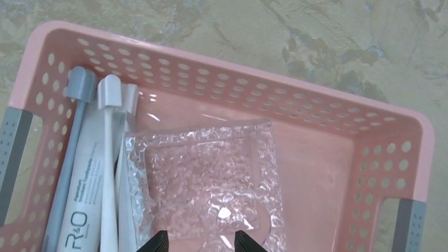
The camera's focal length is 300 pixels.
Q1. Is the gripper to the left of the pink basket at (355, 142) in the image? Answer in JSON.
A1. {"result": true}

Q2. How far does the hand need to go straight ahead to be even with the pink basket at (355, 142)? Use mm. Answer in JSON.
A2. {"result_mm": 142}

